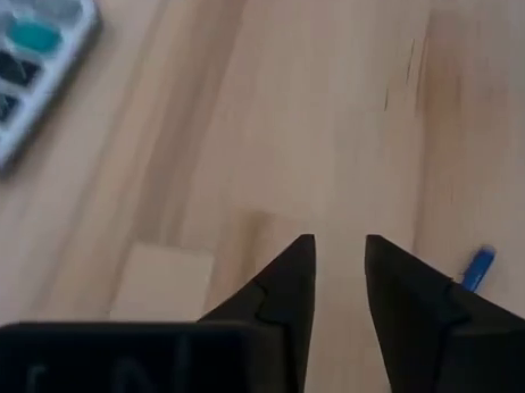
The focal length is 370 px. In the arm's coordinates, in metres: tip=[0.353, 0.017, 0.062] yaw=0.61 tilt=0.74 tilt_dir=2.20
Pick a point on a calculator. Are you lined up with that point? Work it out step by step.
Calculator: at (21, 25)
Where the gripper would land if lowered vertically: (338, 288)
Error right in the image: about -0.170 m
Error up in the image: about 0.135 m
Image right, in the arm's axes = (cos(yaw), sin(yaw)) = (cos(0.61), sin(0.61)) = (0.820, 0.573)
Image up, in the arm's axes = (-sin(yaw), cos(yaw)) = (-0.573, 0.820)
Move = error right * image right + error up * image up = -0.170 * (0.820, 0.573) + 0.135 * (-0.573, 0.820) = (-0.217, 0.013) m
Goal = tip + move = (0.353, 0.017) + (-0.217, 0.013) = (0.136, 0.030) m
Length of the move = sqrt((-0.217)^2 + 0.013^2) = 0.217 m
Lined up (within 0.02 m)? 0.217 >= 0.02, so no
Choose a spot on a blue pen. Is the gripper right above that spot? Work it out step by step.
Blue pen: at (477, 268)
Where the gripper would land if lowered vertically: (338, 288)
Error right in the image: about 0.065 m
Error up in the image: about 0.008 m
Image right, in the arm's axes = (cos(yaw), sin(yaw)) = (cos(0.61), sin(0.61)) = (0.820, 0.573)
Image up, in the arm's axes = (-sin(yaw), cos(yaw)) = (-0.573, 0.820)
Move = error right * image right + error up * image up = 0.065 * (0.820, 0.573) + 0.008 * (-0.573, 0.820) = (0.049, 0.044) m
Goal = tip + move = (0.353, 0.017) + (0.049, 0.044) = (0.402, 0.061) m
Length of the move = sqrt(0.049^2 + 0.044^2) = 0.066 m
Lined up (within 0.02 m)? 0.066 >= 0.02, so no
